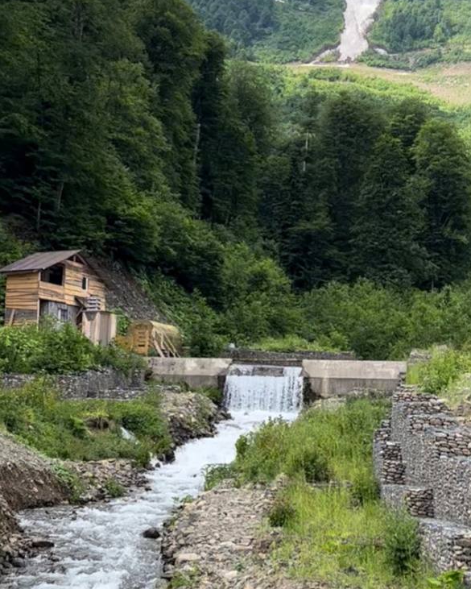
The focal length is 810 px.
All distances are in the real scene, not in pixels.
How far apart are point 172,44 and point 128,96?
1198 cm

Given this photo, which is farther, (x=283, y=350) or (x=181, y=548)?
(x=283, y=350)

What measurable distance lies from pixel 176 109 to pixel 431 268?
2236 cm

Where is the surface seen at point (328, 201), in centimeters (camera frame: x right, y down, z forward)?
(756, -759, 6532)

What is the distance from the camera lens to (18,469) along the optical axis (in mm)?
16952

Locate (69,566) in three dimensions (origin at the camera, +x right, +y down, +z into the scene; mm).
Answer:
(-2707, 4413, 13361)

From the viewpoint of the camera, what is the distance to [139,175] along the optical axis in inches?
1953

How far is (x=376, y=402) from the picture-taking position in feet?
88.7

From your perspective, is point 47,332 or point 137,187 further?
point 137,187

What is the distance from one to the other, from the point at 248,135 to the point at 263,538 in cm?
5204

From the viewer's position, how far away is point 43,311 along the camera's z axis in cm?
3181

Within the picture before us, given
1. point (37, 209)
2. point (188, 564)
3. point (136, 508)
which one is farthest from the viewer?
point (37, 209)

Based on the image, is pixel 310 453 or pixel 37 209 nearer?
pixel 310 453

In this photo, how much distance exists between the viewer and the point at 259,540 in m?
13.5

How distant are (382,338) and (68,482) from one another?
94.3 ft

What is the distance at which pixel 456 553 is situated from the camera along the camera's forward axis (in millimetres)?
10352

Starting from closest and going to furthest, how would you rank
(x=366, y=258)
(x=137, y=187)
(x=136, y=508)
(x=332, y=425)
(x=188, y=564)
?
(x=188, y=564)
(x=136, y=508)
(x=332, y=425)
(x=137, y=187)
(x=366, y=258)

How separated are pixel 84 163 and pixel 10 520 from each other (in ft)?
88.8

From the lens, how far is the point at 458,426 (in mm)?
14399

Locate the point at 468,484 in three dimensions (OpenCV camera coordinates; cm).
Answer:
(330, 269, 1171)

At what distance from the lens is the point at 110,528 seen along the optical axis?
1570 cm

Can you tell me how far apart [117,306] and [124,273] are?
180 inches

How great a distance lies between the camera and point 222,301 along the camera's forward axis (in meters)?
47.2
